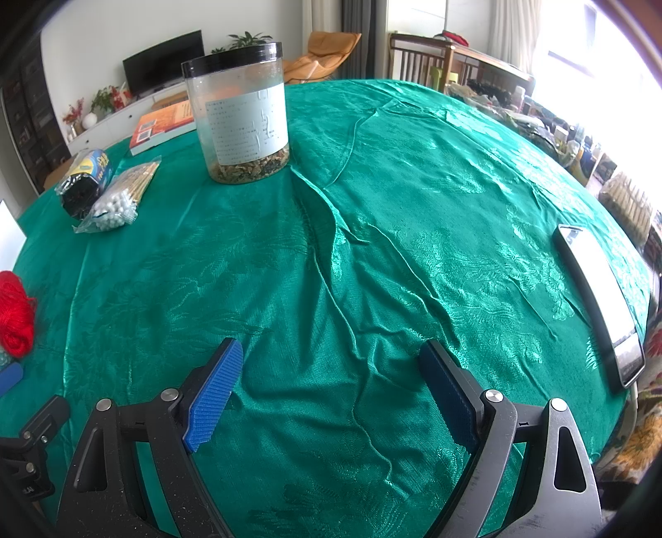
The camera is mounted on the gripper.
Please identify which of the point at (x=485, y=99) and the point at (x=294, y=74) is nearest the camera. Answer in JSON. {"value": "point at (x=485, y=99)"}
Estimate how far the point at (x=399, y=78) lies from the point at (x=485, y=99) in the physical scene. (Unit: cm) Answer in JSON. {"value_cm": 163.7}
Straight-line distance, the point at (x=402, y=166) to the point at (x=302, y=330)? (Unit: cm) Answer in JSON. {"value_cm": 18.1}
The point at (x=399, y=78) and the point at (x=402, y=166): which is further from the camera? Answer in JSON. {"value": "point at (x=399, y=78)"}
